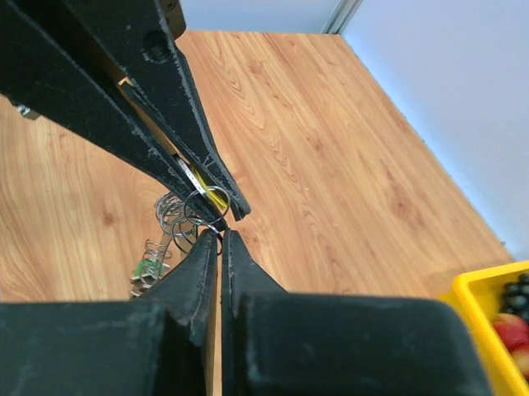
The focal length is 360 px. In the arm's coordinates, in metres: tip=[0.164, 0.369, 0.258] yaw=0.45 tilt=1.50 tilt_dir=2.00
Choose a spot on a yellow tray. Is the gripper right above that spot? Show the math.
Yellow tray: at (471, 300)
Going straight down, the gripper lands at: (204, 238)
Offset right in the picture ≈ 0.367 m
Offset up in the picture ≈ 0.068 m (measured in the arm's xy plane; from this camera angle, the point appears below the landing spot)
Picture right, in the arm's axes = (cos(yaw), sin(yaw)) = (cos(0.45), sin(0.45)) = (0.900, 0.435)
Picture up, in the arm's axes = (-sin(yaw), cos(yaw)) = (-0.435, 0.900)
Move = offset right * picture right + offset up * picture up = 0.367 * (0.900, 0.435) + 0.068 * (-0.435, 0.900) = (0.301, 0.221) m
Goal = tip + move = (0.164, 0.369) + (0.301, 0.221) = (0.465, 0.590) m
Length of the move = sqrt(0.301^2 + 0.221^2) = 0.373 m
Lined up (within 0.02 m)? 0.373 >= 0.02, so no
